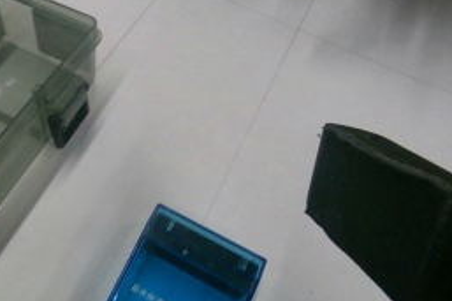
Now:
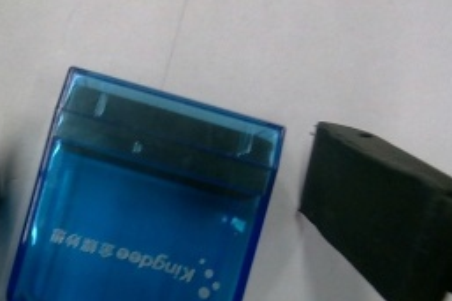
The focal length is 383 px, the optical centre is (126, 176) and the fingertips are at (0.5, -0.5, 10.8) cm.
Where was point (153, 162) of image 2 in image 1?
[192, 261]
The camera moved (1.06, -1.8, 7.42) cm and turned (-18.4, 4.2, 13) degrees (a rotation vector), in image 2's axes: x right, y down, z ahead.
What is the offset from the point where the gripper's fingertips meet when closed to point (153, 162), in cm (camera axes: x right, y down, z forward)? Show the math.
Same point in image 1: (192, 261)
Lens distortion: small
With the camera's turn undone = (192, 261) rotated by (18.4, -4.2, -13) degrees = (166, 124)
Shift in y = 124 − 162 = -38 px
Pixels from centre = 124 − 176 = -52 px
Depth = (focal length × move down − pixels from centre × move ahead) ÷ shift = (383 × (-1.8) − (-52) × 7.42) ÷ (-38) = (-689.4 − (-385.84)) ÷ (-38) = -303.56 ÷ (-38) = 8.0 cm
Right of the camera = (x − centre x) × depth ÷ focal length = (153 − 126) × 8.0 ÷ 383 = 0.6 cm
Down from the camera = (y − centre y) × depth ÷ focal length = (162 − 176) × 8.0 ÷ 383 = -0.3 cm
From the fingertips = (right, down, depth) − fingertips = (0.6, -0.3, 8.0) − (0.5, -0.5, 10.8) = (0.1, 0.2, -2.8) cm
Between the fingers? maybe
